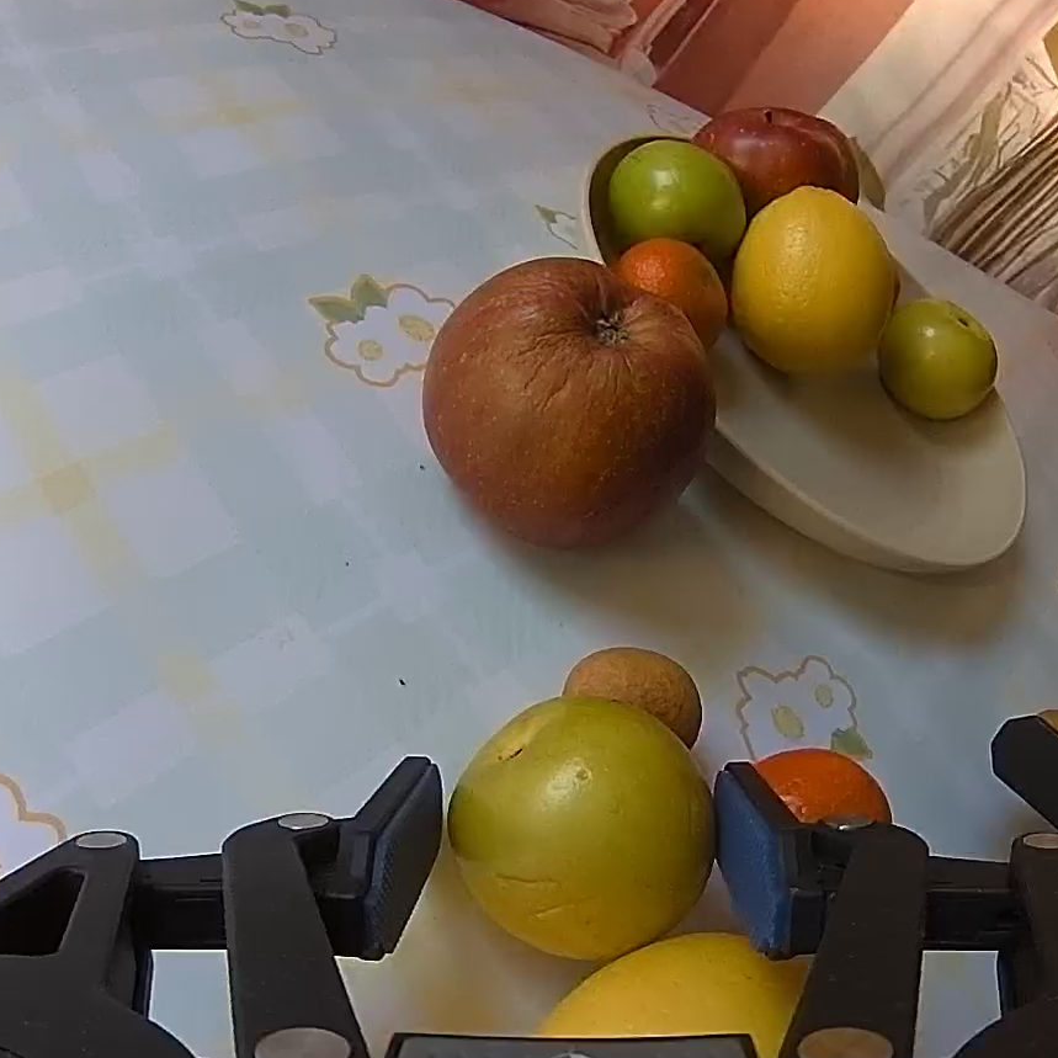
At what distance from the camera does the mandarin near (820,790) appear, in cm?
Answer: 17.9 cm
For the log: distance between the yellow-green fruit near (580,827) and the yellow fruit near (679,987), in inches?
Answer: 1.1 in
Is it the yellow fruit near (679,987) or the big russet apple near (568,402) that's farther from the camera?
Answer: The big russet apple
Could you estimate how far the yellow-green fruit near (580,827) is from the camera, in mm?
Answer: 133 mm
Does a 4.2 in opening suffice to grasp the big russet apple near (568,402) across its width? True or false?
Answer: True
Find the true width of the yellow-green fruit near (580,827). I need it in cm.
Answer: 4.2 cm
